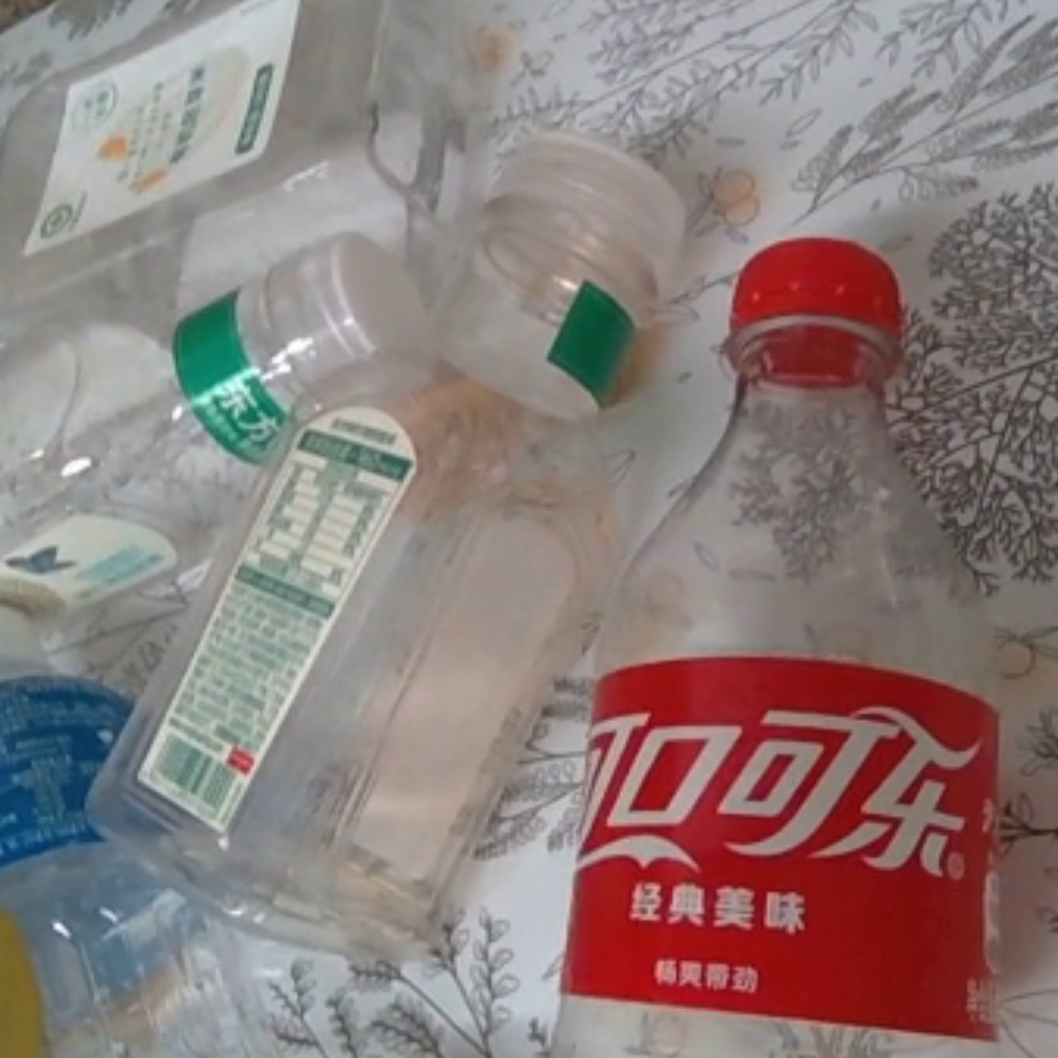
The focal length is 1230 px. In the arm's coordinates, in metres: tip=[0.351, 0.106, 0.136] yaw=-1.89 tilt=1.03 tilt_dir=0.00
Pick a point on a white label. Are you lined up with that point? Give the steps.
White label: at (342, 477)
Going straight down, the gripper lands at: (936, 1036)
Offset right in the image ≈ -0.089 m
Offset up in the image ≈ 0.097 m
Image right, in the arm's axes = (cos(yaw), sin(yaw)) = (cos(-1.89), sin(-1.89)) = (-0.314, -0.949)
Image up, in the arm's axes = (-sin(yaw), cos(yaw)) = (0.949, -0.314)
Move = offset right * image right + offset up * image up = -0.089 * (-0.314, -0.949) + 0.097 * (0.949, -0.314) = (0.120, 0.054) m
Goal = tip + move = (0.351, 0.106) + (0.120, 0.054) = (0.471, 0.160) m
Length of the move = sqrt(0.120^2 + 0.054^2) = 0.132 m
Lined up (within 0.02 m)? 0.132 >= 0.02, so no
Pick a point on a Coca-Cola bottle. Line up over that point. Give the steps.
Coca-Cola bottle: at (774, 1053)
Going straight down, the gripper lands at: (936, 1036)
Offset right in the image ≈ -0.017 m
Offset up in the image ≈ -0.002 m
Image right, in the arm's axes = (cos(yaw), sin(yaw)) = (cos(-1.89), sin(-1.89)) = (-0.314, -0.949)
Image up, in the arm's axes = (-sin(yaw), cos(yaw)) = (0.949, -0.314)
Move = offset right * image right + offset up * image up = -0.017 * (-0.314, -0.949) + (-0.002) * (0.949, -0.314) = (0.003, 0.017) m
Goal = tip + move = (0.351, 0.106) + (0.003, 0.017) = (0.354, 0.123) m
Length of the move = sqrt(0.003^2 + 0.017^2) = 0.017 m
Lined up before moving (within 0.02 m)? 0.017 < 0.02, so yes
